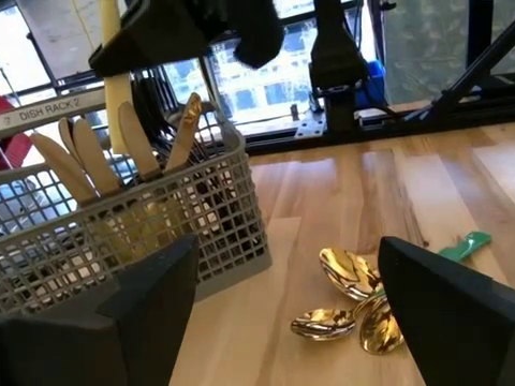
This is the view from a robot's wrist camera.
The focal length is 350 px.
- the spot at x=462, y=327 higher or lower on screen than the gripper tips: lower
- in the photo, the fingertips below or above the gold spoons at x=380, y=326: above
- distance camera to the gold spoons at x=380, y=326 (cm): 25.9
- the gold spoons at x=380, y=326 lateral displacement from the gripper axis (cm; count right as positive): 8.5
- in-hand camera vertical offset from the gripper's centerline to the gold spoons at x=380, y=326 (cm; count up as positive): -12.4
